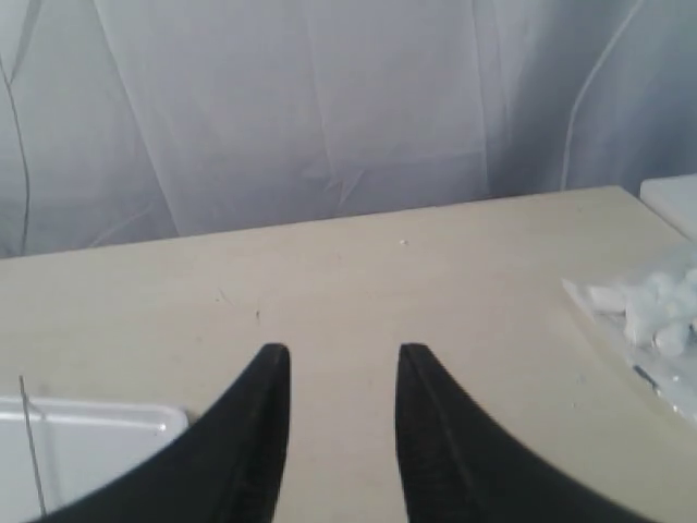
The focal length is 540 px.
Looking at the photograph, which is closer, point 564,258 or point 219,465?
point 219,465

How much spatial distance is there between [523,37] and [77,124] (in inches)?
24.08

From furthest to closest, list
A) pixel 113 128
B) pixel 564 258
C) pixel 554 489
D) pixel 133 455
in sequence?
pixel 113 128
pixel 564 258
pixel 133 455
pixel 554 489

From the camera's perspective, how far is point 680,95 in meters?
0.743

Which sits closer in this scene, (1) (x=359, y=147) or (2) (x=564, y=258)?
(2) (x=564, y=258)

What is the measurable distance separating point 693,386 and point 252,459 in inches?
15.89

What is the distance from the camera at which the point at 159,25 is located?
68.5 centimetres

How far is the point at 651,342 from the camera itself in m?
0.432

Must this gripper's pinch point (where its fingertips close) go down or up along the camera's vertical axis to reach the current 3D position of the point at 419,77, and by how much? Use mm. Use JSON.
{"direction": "up", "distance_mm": 248}

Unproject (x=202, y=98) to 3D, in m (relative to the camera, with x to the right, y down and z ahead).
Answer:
(-0.196, -0.191, 0.731)

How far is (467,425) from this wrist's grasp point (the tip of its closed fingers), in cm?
4.1

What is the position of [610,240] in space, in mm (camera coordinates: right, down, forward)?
(282, 0, 578)

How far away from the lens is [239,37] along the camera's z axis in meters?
0.690

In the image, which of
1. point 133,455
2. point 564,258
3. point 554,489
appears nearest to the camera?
point 554,489

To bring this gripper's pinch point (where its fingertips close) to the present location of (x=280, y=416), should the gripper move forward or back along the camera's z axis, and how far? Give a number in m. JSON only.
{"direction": "back", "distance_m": 0.017}

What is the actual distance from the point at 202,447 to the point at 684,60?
2.755ft

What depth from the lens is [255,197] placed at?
31.77 inches

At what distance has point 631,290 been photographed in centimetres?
46.6

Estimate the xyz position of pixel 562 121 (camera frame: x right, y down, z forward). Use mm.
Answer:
(303, -166, 760)

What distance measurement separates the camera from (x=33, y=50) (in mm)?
704

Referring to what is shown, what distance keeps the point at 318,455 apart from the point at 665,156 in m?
0.693

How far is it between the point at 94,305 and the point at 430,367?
0.552 m

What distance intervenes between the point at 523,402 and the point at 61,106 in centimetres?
69.1

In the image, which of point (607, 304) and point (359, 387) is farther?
point (607, 304)

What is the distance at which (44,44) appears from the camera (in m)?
0.700

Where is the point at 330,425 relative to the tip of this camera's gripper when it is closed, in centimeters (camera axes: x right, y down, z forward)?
(-1.2, 10.6, 27.9)

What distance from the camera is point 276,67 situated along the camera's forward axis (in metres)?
0.708
